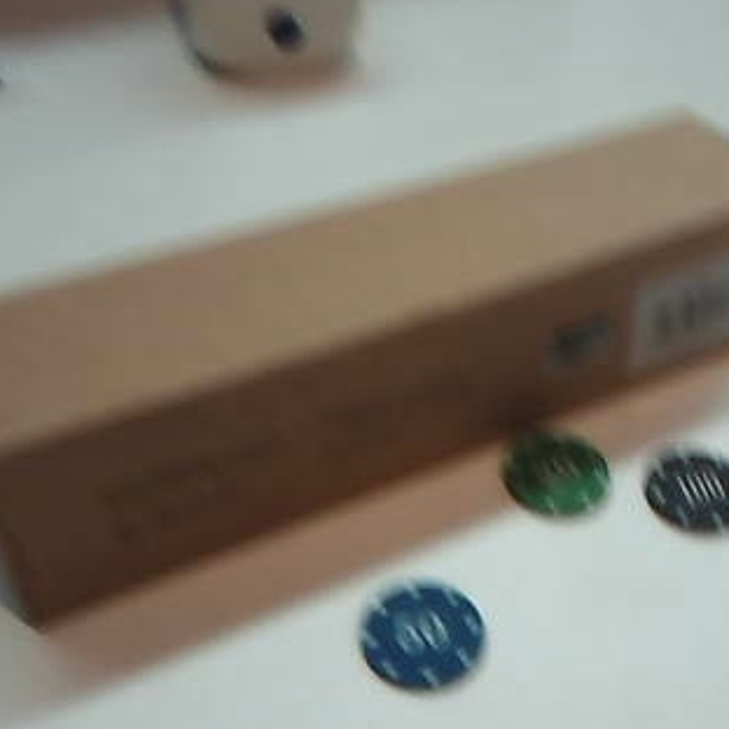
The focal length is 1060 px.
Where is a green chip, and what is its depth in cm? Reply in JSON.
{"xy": [557, 473], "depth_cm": 37.4}
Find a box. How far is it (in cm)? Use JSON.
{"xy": [148, 414], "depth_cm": 28.6}
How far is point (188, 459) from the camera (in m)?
0.304
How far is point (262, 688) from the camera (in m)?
0.308
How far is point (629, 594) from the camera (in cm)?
34.3
